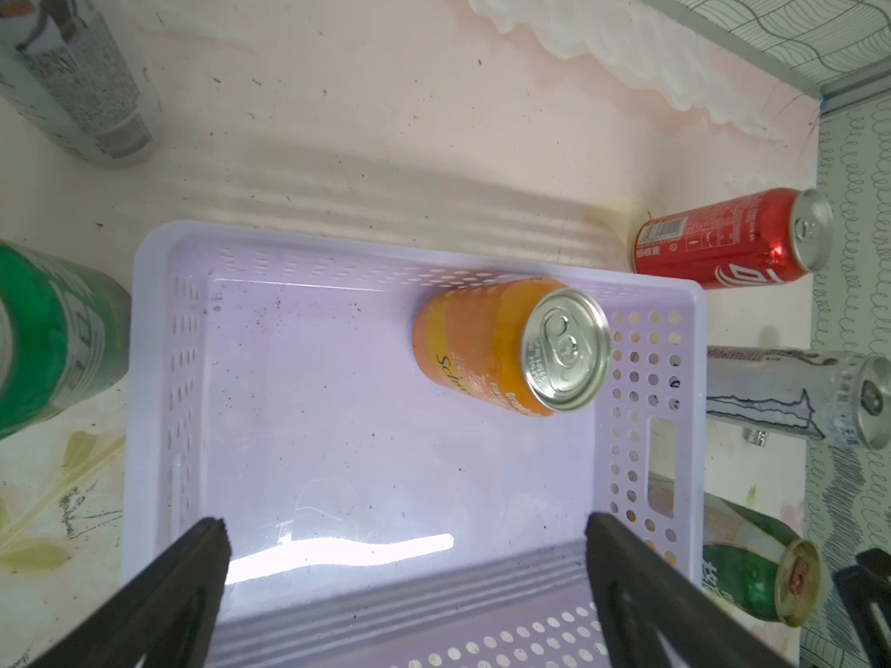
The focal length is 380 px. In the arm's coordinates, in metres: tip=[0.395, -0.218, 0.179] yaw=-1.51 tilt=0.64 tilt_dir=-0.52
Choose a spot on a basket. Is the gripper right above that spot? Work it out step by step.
Basket: at (403, 504)
Spot straight below the gripper: (312, 422)
Error right in the image ≈ 0.065 m
Error up in the image ≈ -0.059 m
Image right, in the arm's axes = (cos(yaw), sin(yaw)) = (cos(-1.51), sin(-1.51)) = (0.061, -0.998)
Image up, in the arm's axes = (-sin(yaw), cos(yaw)) = (0.998, 0.061)
Move = error right · image right + error up · image up = 0.065 · (0.061, -0.998) + (-0.059) · (0.998, 0.061) = (-0.055, -0.068) m
Target = tip + move = (0.395, -0.218) + (-0.055, -0.068) = (0.340, -0.286) m
Length of the move = √((-0.055)² + (-0.068)²) = 0.087 m
Lined up (within 0.02 m)? 0.087 ≥ 0.02, so no
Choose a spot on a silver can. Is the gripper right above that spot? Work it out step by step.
Silver can: at (826, 397)
Spot straight below the gripper: (312, 422)
Error right in the image ≈ 0.289 m
Error up in the image ≈ 0.016 m
Image right, in the arm's axes = (cos(yaw), sin(yaw)) = (cos(-1.51), sin(-1.51)) = (0.061, -0.998)
Image up, in the arm's axes = (-sin(yaw), cos(yaw)) = (0.998, 0.061)
Move = error right · image right + error up · image up = 0.289 · (0.061, -0.998) + 0.016 · (0.998, 0.061) = (0.034, -0.287) m
Target = tip + move = (0.395, -0.218) + (0.034, -0.287) = (0.429, -0.505) m
Length of the move = √(0.034² + (-0.287)²) = 0.289 m
Lined up (within 0.02 m)? 0.289 ≥ 0.02, so no
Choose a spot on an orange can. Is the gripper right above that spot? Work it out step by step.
Orange can: at (510, 344)
Spot straight below the gripper: (312, 422)
Error right in the image ≈ 0.069 m
Error up in the image ≈ 0.047 m
Image right, in the arm's axes = (cos(yaw), sin(yaw)) = (cos(-1.51), sin(-1.51)) = (0.061, -0.998)
Image up, in the arm's axes = (-sin(yaw), cos(yaw)) = (0.998, 0.061)
Move = error right · image right + error up · image up = 0.069 · (0.061, -0.998) + 0.047 · (0.998, 0.061) = (0.051, -0.066) m
Target = tip + move = (0.395, -0.218) + (0.051, -0.066) = (0.446, -0.284) m
Length of the move = √(0.051² + (-0.066)²) = 0.083 m
Lined up (within 0.02 m)? 0.083 ≥ 0.02, so no
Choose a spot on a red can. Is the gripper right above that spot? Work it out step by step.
Red can: at (755, 240)
Spot straight below the gripper: (312, 422)
Error right in the image ≈ 0.289 m
Error up in the image ≈ 0.116 m
Image right, in the arm's axes = (cos(yaw), sin(yaw)) = (cos(-1.51), sin(-1.51)) = (0.061, -0.998)
Image up, in the arm's axes = (-sin(yaw), cos(yaw)) = (0.998, 0.061)
Move = error right · image right + error up · image up = 0.289 · (0.061, -0.998) + 0.116 · (0.998, 0.061) = (0.133, -0.281) m
Target = tip + move = (0.395, -0.218) + (0.133, -0.281) = (0.528, -0.499) m
Length of the move = √(0.133² + (-0.281)²) = 0.311 m
Lined up (within 0.02 m)? 0.311 ≥ 0.02, so no
